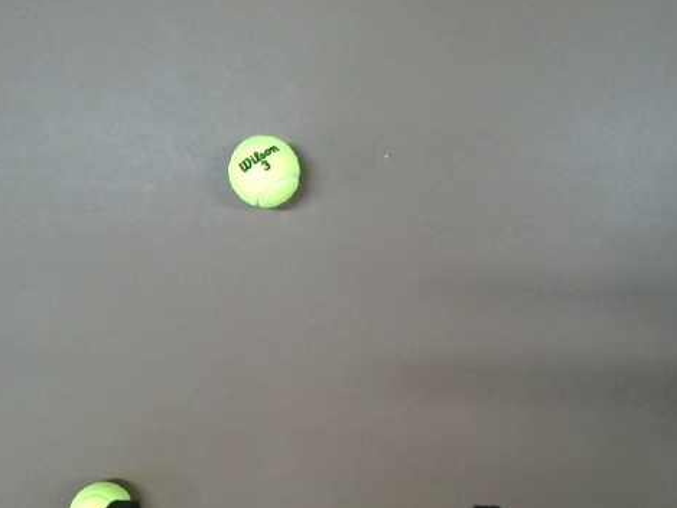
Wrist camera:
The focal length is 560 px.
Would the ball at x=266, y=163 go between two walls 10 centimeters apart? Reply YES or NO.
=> YES
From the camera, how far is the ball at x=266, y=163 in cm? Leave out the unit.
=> 52.2
